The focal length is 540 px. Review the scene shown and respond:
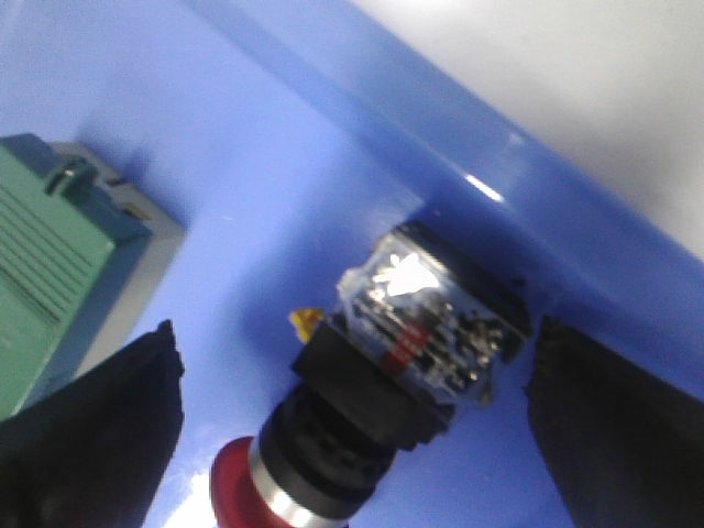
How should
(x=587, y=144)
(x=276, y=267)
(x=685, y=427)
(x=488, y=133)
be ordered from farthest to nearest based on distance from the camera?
(x=276, y=267) > (x=587, y=144) > (x=488, y=133) > (x=685, y=427)

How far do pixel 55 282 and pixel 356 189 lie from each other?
7.8 cm

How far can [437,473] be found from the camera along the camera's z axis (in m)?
0.142

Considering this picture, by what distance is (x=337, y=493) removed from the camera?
0.389 feet

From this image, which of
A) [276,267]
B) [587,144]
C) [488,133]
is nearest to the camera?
[488,133]

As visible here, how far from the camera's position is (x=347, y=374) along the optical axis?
0.373ft

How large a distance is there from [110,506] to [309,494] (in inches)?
1.85

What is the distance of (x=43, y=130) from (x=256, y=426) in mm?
110

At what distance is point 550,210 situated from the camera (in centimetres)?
9.8

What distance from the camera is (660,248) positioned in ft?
0.305

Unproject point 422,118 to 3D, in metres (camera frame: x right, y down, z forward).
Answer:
(0.013, -0.023, 0.103)

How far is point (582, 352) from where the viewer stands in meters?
0.094

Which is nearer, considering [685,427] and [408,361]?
[685,427]

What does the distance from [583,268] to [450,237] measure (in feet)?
0.124

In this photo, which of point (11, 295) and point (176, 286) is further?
point (176, 286)

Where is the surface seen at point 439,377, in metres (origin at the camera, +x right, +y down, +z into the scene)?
(0.017, 0.028, 0.108)

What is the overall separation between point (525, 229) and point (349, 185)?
0.052m

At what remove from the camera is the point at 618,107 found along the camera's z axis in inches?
4.76

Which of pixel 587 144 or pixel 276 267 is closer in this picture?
pixel 587 144

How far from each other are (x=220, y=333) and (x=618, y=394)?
0.108 m

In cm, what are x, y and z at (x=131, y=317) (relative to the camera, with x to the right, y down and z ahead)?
(-6.5, 2.3, 15.9)

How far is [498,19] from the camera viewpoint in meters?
0.126

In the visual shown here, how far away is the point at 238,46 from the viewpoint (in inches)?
5.61
